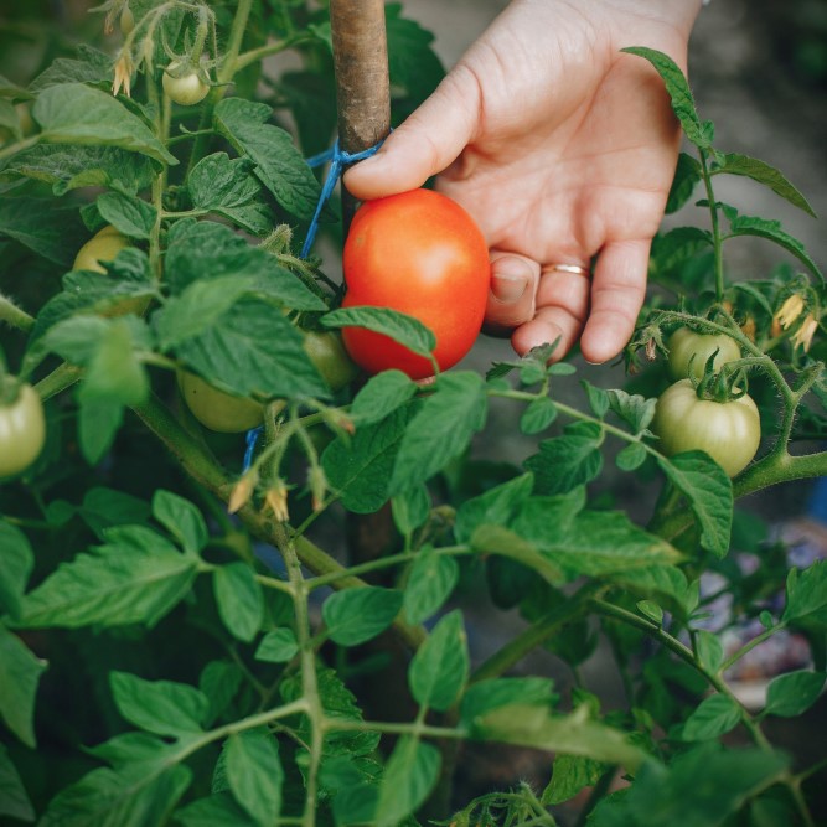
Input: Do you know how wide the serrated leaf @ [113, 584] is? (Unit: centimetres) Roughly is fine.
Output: 3 cm.
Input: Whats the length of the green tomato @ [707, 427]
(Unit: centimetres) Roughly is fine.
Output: 4 cm.
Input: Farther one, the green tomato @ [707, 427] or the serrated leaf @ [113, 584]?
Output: The green tomato.
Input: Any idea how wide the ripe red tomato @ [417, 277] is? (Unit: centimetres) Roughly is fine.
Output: 5 cm.
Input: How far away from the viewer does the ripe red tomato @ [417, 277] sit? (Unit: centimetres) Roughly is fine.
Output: 47 cm.
